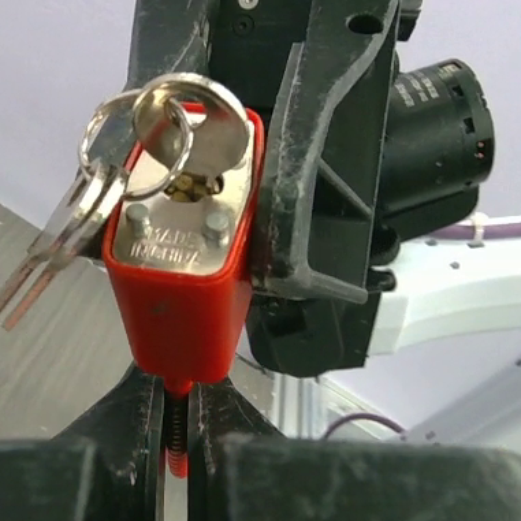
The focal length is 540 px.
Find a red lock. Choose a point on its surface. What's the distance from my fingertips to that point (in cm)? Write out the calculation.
Where the fingertips would meet: pixel (172, 353), depth ≈ 14.9 cm
Red lock: pixel (175, 255), depth ≈ 6.8 cm
Forward = object depth - fingertip depth = 6.8 - 14.9 = -8.1 cm
Right of the fingertips ≈ 0.2 cm
Down from the fingertips ≈ -2.2 cm
Straight-line distance = √(forward² + right² + down²) = √((-8.1)² + 0.2² + (-2.2)²) = 8.4 cm
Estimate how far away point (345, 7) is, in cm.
12.6
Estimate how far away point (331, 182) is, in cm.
12.0
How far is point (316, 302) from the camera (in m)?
0.246
